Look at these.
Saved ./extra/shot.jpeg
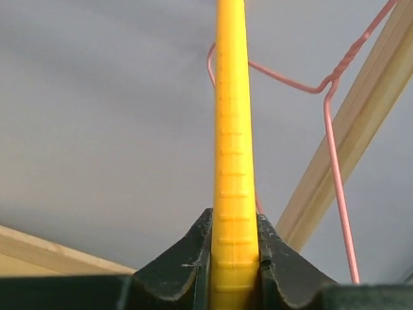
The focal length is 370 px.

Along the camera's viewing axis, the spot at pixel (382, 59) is 0.204m out.
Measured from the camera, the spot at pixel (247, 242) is 0.096m away.
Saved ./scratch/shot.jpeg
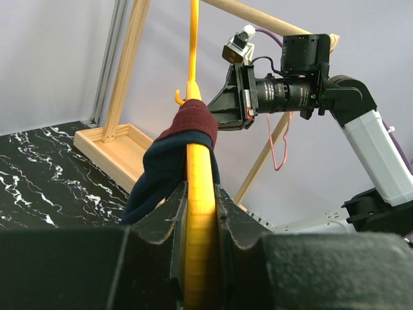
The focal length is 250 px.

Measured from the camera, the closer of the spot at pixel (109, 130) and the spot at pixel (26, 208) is the spot at pixel (26, 208).
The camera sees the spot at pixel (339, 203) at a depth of 0.787m.
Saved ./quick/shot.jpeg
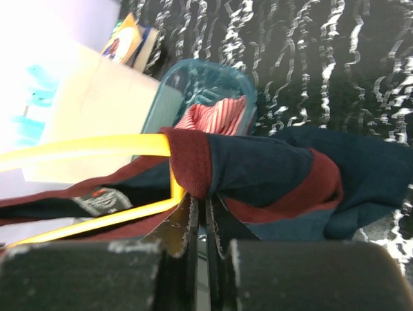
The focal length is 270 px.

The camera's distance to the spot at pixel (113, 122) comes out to 0.565m.
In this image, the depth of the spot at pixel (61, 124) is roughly 0.494m.
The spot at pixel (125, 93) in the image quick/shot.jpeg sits 0.562m from the camera.
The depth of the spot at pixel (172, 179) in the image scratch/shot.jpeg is 0.170m.
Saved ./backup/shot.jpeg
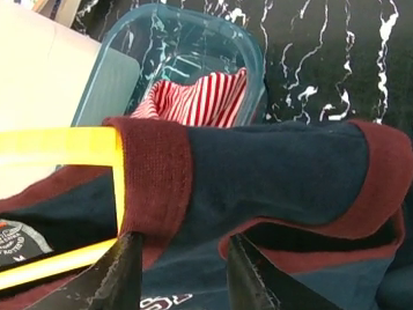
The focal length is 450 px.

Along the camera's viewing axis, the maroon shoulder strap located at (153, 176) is 0.126m out.
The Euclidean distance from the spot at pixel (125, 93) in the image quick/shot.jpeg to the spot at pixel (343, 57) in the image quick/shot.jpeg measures 0.416m.
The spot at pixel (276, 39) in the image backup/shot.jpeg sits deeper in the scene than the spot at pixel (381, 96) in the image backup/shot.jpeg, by 0.078m.
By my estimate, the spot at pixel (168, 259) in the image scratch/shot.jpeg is 0.061m from the camera.
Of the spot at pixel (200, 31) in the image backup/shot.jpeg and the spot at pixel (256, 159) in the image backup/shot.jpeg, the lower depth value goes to the spot at pixel (256, 159) in the image backup/shot.jpeg.
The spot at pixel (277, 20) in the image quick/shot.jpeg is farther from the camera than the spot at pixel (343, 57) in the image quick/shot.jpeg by 0.086m.
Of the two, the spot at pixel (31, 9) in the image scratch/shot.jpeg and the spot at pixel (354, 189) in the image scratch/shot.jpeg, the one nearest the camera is the spot at pixel (31, 9) in the image scratch/shot.jpeg.
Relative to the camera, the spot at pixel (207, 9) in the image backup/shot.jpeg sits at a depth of 0.618m.
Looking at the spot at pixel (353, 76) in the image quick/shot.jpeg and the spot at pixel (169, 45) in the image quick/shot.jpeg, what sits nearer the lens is the spot at pixel (353, 76) in the image quick/shot.jpeg.
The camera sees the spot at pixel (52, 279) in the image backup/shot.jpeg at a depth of 0.176m.
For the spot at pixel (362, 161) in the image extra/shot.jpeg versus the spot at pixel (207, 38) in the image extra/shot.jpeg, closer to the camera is the spot at pixel (207, 38) in the image extra/shot.jpeg.
